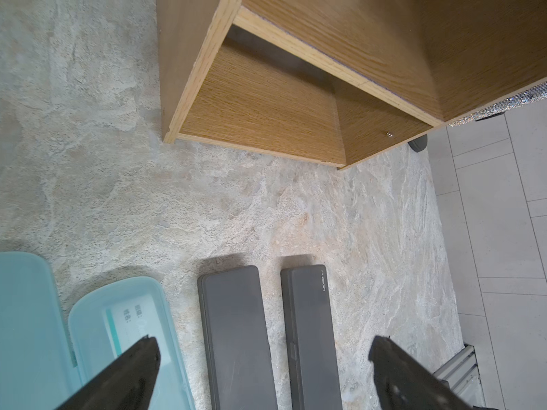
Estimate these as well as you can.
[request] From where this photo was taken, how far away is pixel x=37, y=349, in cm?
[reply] 16.0 cm
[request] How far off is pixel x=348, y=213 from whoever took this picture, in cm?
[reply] 43.2 cm
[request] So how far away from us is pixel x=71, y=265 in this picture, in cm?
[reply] 19.3 cm
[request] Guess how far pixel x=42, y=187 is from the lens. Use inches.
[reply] 7.6 in
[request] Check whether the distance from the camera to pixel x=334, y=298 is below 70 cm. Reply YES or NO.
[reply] YES
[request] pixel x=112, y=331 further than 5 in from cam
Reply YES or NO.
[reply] YES
